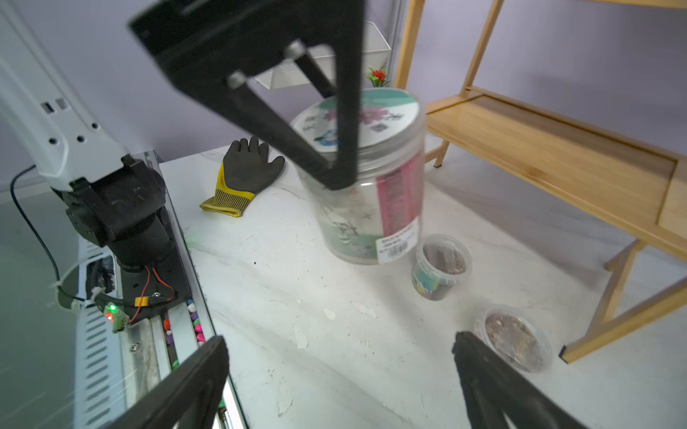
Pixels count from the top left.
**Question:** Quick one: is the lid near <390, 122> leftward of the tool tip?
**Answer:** no

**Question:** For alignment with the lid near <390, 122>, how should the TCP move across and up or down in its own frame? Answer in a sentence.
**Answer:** The sideways and vertical offset from the gripper's axis to the lid near <390, 122> is 0.025 m right and 0.070 m up.

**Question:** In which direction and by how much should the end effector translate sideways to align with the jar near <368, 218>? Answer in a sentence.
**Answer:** Centering the tool tip on the jar near <368, 218> calls for a sideways translation of 0.016 m right.

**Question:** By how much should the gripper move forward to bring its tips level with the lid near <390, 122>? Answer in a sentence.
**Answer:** Ignoring sideways offset, the lid near <390, 122> is ahead of the fingertips along the gripper's pointing direction by 0.067 m.

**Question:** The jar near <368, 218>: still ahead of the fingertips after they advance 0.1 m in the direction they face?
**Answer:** no

